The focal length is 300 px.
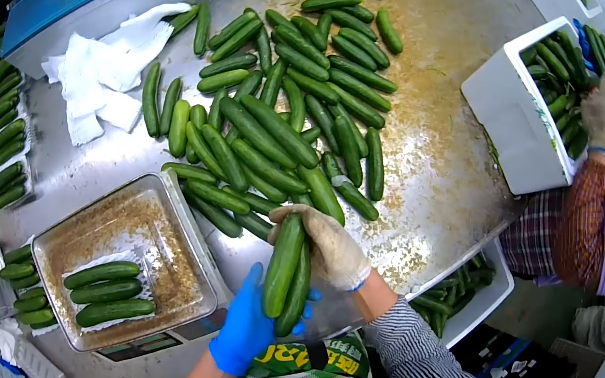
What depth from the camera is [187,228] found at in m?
0.434

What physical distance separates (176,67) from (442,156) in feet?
1.987

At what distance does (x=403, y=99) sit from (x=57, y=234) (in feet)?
2.405

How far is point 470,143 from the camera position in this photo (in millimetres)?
592

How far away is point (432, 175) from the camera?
57.6 centimetres

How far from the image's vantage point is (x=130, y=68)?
0.528 metres

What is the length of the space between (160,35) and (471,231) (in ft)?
2.650

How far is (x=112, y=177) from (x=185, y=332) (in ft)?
1.134

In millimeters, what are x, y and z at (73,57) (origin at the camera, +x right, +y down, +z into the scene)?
(-493, -282, 453)

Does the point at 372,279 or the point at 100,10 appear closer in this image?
the point at 372,279

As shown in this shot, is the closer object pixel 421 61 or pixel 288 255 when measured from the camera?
pixel 288 255

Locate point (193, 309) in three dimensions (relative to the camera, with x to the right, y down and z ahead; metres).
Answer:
(-0.162, 0.191, 0.409)

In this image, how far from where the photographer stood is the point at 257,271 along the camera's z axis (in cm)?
34.4

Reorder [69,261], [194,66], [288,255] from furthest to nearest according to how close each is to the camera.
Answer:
1. [194,66]
2. [69,261]
3. [288,255]

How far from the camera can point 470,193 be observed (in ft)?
1.928

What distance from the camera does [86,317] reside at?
349 mm

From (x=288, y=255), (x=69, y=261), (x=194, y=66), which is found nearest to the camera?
(x=288, y=255)

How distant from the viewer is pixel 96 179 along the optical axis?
1.697 feet

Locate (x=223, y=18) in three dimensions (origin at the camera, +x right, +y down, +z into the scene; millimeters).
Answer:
(-170, -384, 572)

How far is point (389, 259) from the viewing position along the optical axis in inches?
21.74

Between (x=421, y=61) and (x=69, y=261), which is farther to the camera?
(x=421, y=61)

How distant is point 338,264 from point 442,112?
0.437 m

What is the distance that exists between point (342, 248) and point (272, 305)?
0.355 feet
